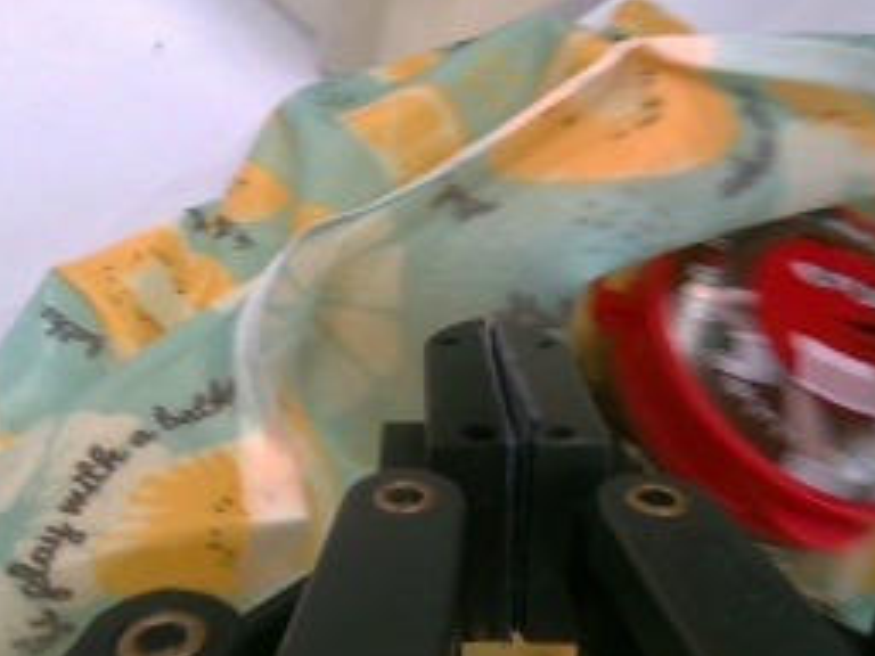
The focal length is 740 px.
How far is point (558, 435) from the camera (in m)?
0.085
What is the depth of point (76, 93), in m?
0.208
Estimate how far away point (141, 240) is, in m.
0.166
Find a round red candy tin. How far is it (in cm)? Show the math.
Location: (801, 374)
Opposite edges: (747, 230), (863, 533)
Apparent size = sqrt((863 - 747)**2 + (533 - 230)**2) = 324 px
Real size ~ 5.3 cm
Distance from the camera = focal length * real size / apparent size = 740 * 5.3 / 324 = 12.1 cm
